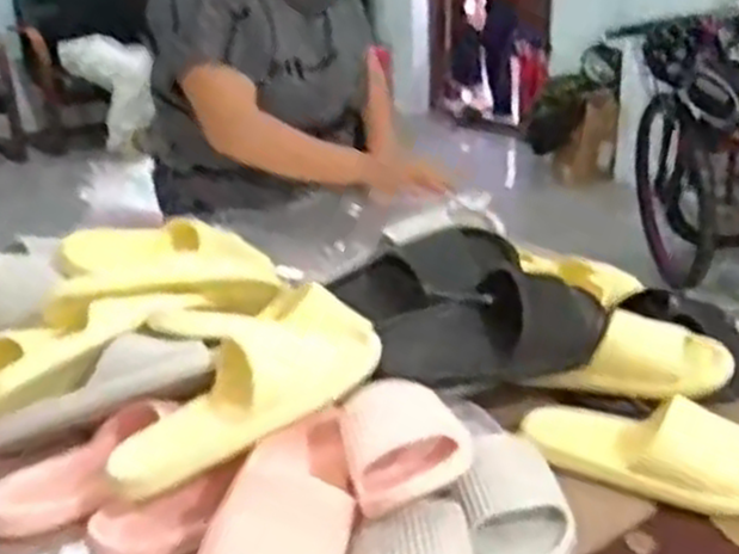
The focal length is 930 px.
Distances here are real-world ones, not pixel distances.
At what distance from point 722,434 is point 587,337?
0.171 meters

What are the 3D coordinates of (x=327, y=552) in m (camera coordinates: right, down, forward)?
(-0.032, 0.215, 0.733)

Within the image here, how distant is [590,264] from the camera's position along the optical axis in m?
1.226

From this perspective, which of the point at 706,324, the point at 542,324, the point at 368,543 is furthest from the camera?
the point at 706,324

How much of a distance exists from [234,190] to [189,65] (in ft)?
0.708

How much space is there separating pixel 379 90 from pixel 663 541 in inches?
45.50

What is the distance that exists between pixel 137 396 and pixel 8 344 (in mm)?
221

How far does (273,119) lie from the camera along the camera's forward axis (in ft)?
5.057

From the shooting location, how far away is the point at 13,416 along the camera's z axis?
2.936 ft

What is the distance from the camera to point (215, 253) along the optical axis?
3.874 ft

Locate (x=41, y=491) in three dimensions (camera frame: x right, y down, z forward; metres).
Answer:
(-0.290, 0.190, 0.856)

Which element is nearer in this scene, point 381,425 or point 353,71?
point 381,425

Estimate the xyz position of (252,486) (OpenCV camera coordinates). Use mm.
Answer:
(-93, 168, 757)

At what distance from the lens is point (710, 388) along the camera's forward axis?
92.7 centimetres

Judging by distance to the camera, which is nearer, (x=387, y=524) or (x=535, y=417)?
(x=387, y=524)

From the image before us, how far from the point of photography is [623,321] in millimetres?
1006

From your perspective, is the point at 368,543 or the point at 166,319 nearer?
the point at 368,543

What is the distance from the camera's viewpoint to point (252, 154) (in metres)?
1.549

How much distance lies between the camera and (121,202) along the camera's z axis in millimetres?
2384

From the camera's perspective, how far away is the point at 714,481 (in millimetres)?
815

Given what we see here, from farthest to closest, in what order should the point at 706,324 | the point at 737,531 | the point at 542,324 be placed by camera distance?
the point at 706,324 > the point at 542,324 > the point at 737,531

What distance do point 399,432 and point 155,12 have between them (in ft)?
3.423

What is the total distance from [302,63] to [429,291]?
72.6 cm
